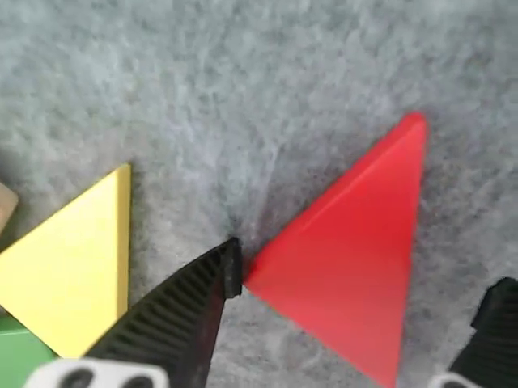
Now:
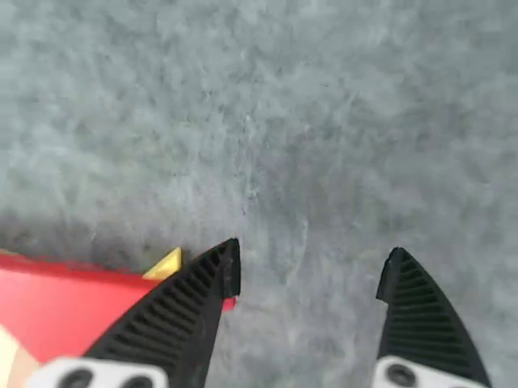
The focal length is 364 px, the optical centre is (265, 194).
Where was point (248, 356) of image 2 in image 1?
hidden
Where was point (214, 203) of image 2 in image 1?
[146, 88]
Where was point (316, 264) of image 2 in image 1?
[277, 208]
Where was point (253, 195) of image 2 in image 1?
[205, 89]
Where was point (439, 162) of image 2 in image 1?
[498, 104]
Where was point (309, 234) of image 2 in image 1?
[276, 166]
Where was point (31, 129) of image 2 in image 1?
out of view
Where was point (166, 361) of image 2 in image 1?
on the gripper
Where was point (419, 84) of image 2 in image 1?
out of view
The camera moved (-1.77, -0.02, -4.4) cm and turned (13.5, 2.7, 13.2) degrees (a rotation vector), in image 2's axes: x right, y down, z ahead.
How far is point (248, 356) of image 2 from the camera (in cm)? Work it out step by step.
Match in image 1: hidden, so can't triangulate
Depth by eye ≈ 15.3 cm
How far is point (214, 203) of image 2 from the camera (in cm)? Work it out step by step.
Match in image 1: (146, 88)
Lens distortion: small
Corrected for the turn = (146, 88) rotated by (-13.5, -2.7, -13.2) degrees = (120, 206)
Parallax in x = 120 - 214 = -94 px
Pixels from centre = 120 - 265 = -145 px
Depth = (focal length × move right - pixels from centre × move ahead) / parallax = (364 × (-1.77) - (-145) × (-4.4)) / (-94) = (-644.28 - 638) / (-94) = -1282.28 / (-94) = 13.6 cm
